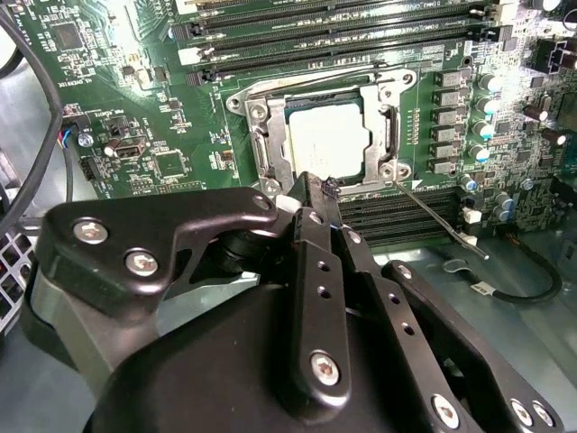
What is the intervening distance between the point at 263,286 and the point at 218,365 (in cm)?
2.7

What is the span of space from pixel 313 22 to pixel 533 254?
0.194 meters

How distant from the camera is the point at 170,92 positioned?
0.190 m

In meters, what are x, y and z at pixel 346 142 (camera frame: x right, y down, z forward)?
(0.034, -0.041, 0.201)

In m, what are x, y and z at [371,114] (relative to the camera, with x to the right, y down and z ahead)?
(0.046, -0.054, 0.193)

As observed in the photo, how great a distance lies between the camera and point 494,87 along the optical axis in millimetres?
190

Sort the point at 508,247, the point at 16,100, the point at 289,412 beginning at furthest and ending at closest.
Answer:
1. the point at 508,247
2. the point at 16,100
3. the point at 289,412

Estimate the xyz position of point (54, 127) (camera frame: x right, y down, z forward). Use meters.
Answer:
(-0.115, -0.043, 0.175)

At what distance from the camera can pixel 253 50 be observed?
0.583ft

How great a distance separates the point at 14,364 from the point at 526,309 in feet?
1.022

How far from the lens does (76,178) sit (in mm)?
228

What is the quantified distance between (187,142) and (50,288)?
0.149 metres

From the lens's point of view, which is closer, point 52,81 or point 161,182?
point 52,81

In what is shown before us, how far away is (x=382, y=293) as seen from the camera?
94mm

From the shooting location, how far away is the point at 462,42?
0.183m

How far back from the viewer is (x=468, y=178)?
22.2 centimetres

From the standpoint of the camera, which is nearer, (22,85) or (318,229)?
(318,229)

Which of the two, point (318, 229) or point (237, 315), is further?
point (318, 229)

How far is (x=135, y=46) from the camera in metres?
0.177

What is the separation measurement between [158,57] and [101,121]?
50 millimetres

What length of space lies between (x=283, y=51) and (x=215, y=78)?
1.46 inches

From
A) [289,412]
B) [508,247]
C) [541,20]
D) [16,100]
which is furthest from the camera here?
[508,247]

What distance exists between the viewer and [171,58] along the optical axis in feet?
0.594
